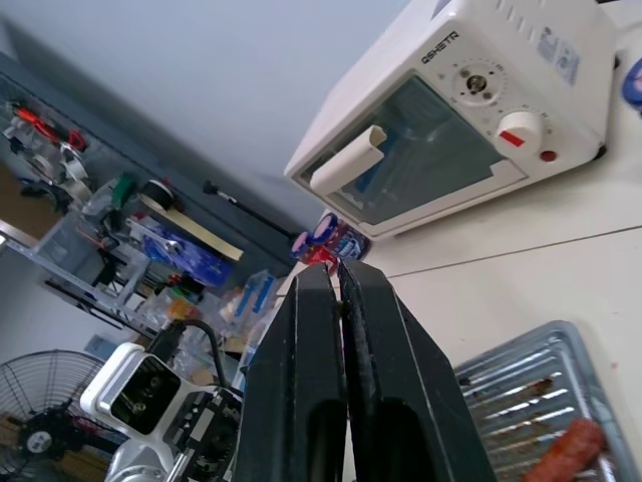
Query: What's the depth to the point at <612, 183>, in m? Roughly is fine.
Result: 0.32 m
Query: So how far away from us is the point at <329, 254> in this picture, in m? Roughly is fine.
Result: 0.70 m
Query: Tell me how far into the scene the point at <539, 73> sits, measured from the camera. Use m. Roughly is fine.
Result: 0.30 m
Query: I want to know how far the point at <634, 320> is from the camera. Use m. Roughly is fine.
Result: 0.25 m
